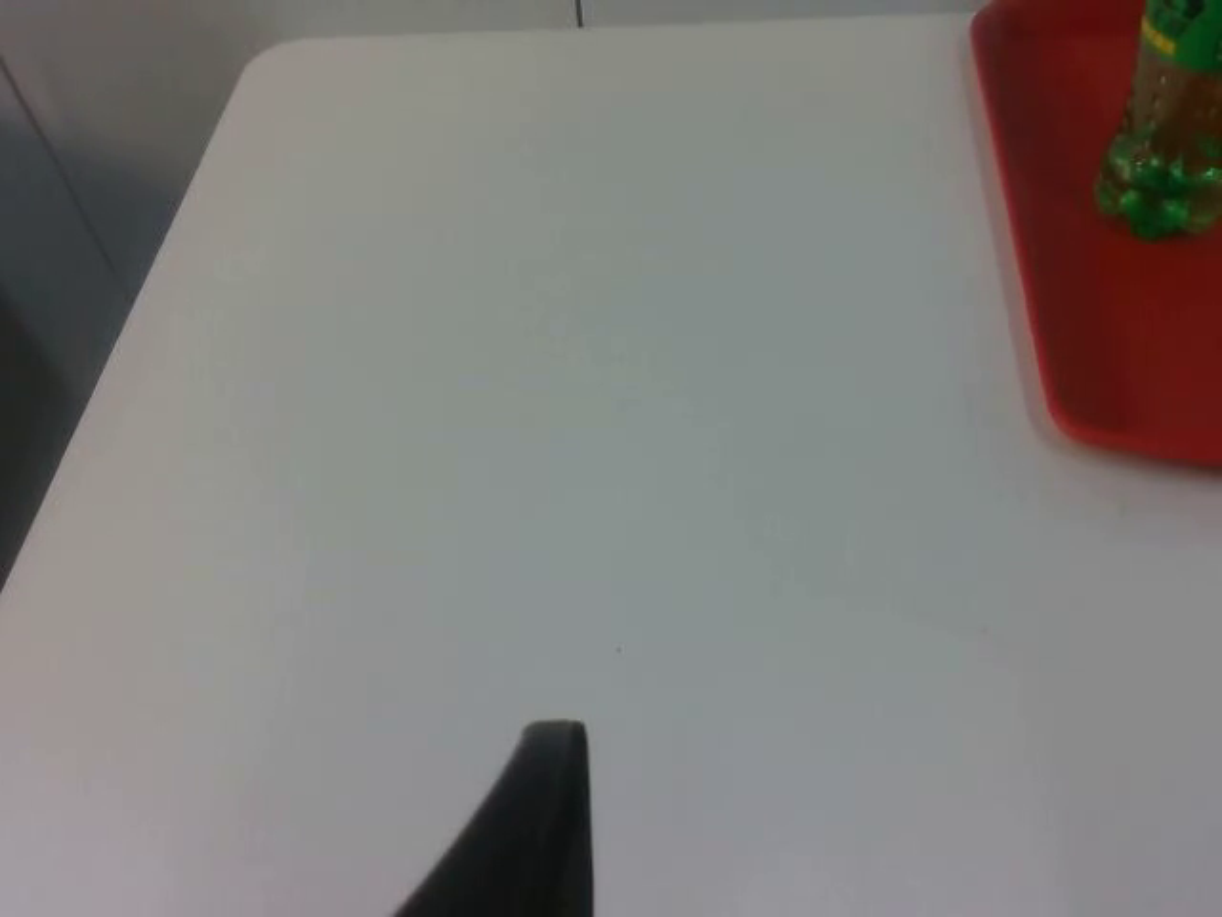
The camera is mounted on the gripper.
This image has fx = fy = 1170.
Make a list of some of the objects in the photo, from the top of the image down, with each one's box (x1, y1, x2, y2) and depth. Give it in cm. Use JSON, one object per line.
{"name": "red tray", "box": [972, 0, 1222, 466], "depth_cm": 53.7}
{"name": "green plastic bottle", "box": [1096, 0, 1222, 239], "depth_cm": 55.4}

